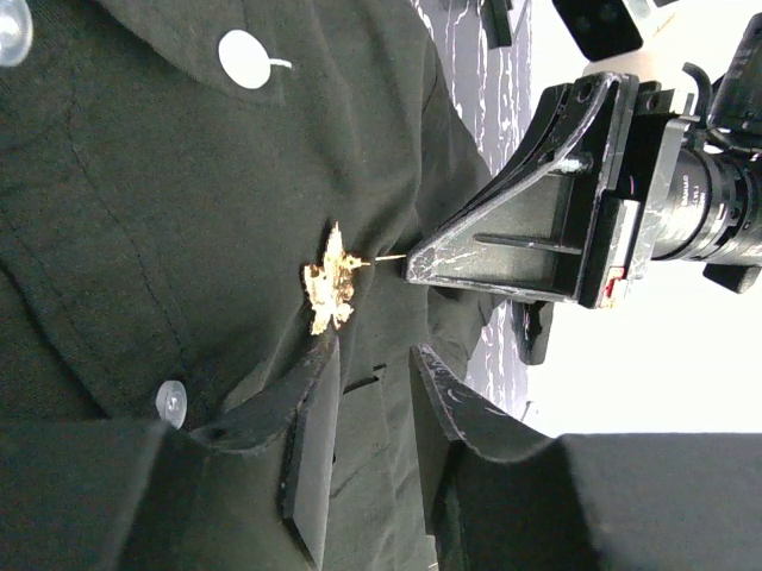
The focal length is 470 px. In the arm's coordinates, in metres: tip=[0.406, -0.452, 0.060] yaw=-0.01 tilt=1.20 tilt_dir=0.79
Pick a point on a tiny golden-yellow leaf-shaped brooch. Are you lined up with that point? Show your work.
Tiny golden-yellow leaf-shaped brooch: pixel (330, 282)
Where the gripper would land if lowered vertically: (294, 336)
Gap right in the image ~ 0.017 m
Gap up in the image ~ 0.018 m
Image right, in the arm's axes = (cos(yaw), sin(yaw)) = (cos(-0.01), sin(-0.01)) = (1.000, -0.010)
Image up, in the arm's axes = (-sin(yaw), cos(yaw)) = (0.010, 1.000)
Move = gap right * image right + gap up * image up = 0.017 * (1.000, -0.010) + 0.018 * (0.010, 1.000) = (0.017, 0.018) m
Goal = tip + move = (0.406, -0.452) + (0.017, 0.018) = (0.423, -0.434) m
Distance to move = sqrt(0.017**2 + 0.018**2) = 0.025 m
Lined up (within 0.02 m)? 0.025 >= 0.02, so no
